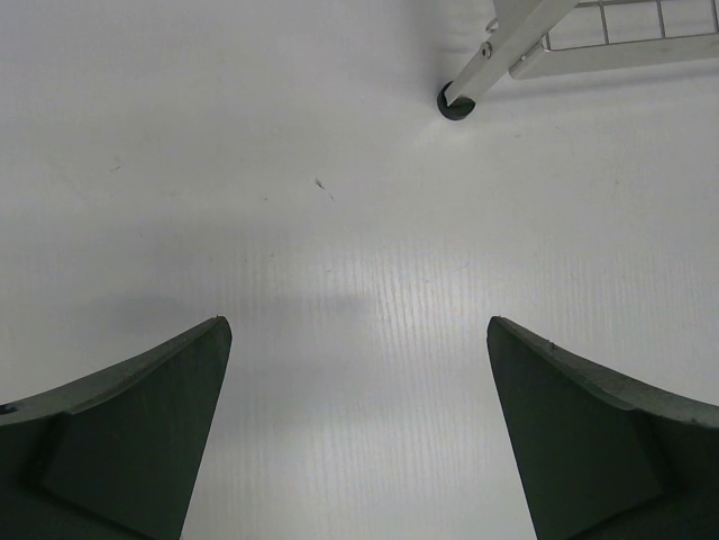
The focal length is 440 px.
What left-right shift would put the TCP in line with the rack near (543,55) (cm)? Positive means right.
+8.9
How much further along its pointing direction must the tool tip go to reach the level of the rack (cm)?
13.6
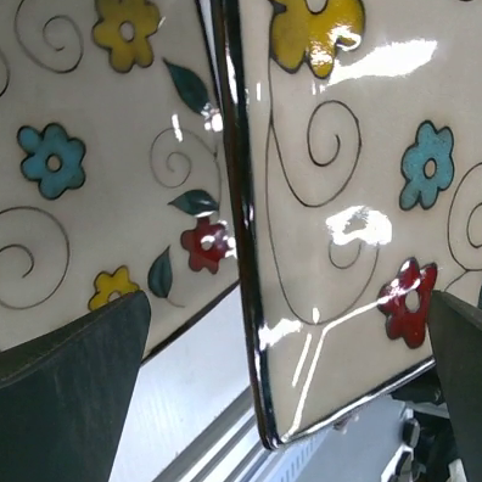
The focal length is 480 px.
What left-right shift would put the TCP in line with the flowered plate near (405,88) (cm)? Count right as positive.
+4.1
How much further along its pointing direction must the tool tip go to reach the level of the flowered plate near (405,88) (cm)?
6.6
